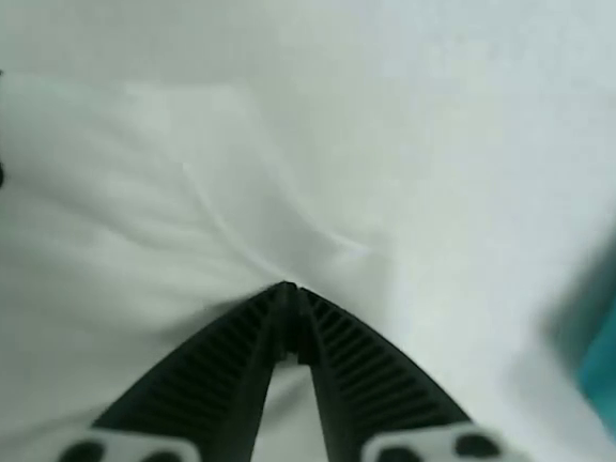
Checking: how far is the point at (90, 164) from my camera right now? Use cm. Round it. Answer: It's about 11 cm away.
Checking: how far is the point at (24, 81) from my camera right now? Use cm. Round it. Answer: It's about 11 cm away.
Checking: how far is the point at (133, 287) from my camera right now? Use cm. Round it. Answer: It's about 12 cm away.
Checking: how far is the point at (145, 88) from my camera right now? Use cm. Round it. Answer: It's about 11 cm away.
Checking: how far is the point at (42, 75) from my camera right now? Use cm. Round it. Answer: It's about 11 cm away.
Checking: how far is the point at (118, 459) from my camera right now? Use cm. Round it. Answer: It's about 7 cm away.
